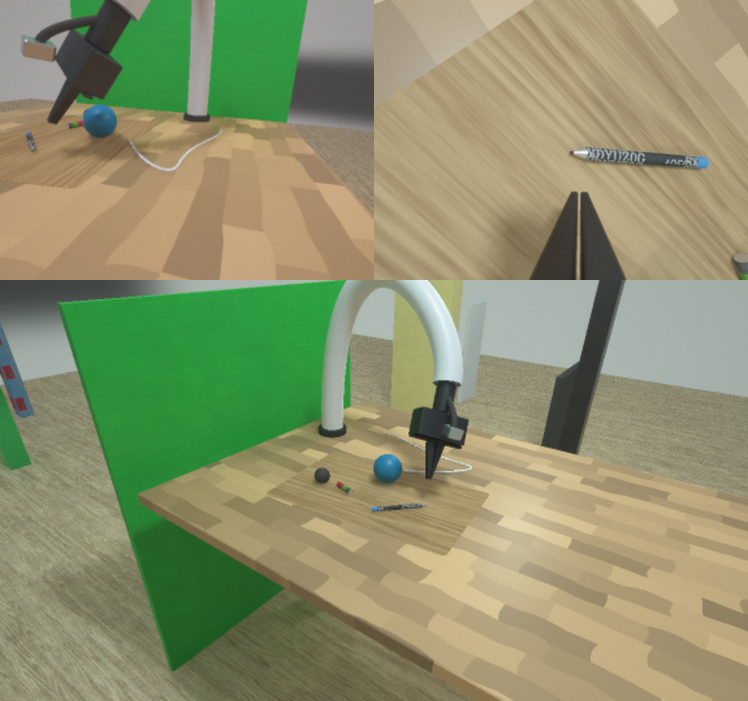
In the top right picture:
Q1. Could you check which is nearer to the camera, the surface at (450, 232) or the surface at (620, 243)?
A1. The surface at (450, 232)

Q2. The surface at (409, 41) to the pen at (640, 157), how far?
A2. About 18.4 centimetres

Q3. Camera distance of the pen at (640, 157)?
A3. About 17.0 centimetres

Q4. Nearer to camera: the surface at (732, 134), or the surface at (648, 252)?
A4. The surface at (648, 252)

